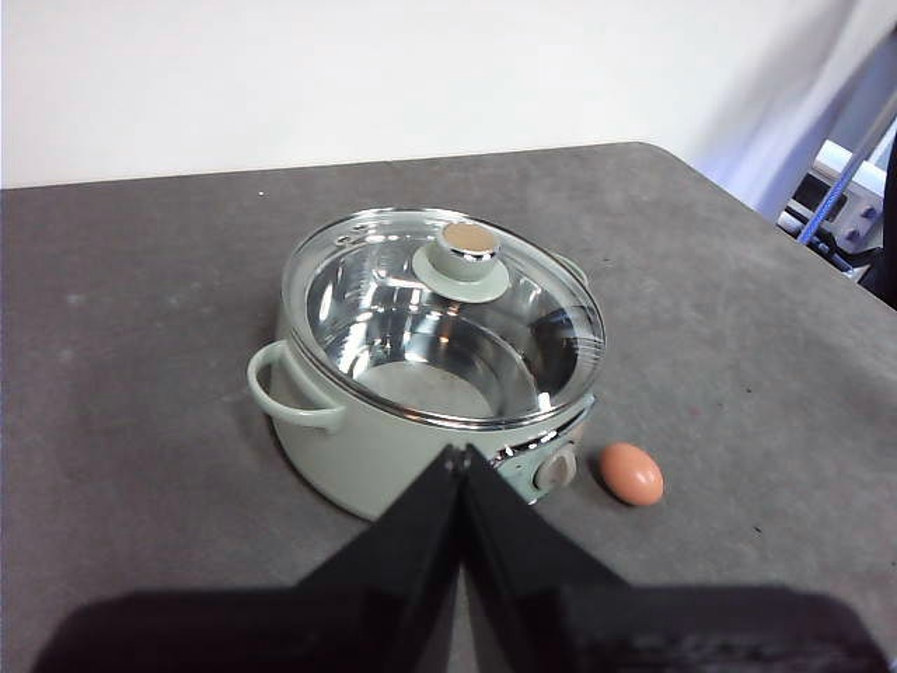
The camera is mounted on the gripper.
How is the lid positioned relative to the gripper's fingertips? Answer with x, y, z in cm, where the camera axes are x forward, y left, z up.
(43.0, 1.1, 4.1)
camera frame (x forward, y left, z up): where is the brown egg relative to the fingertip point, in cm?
(38.7, -14.1, -8.4)
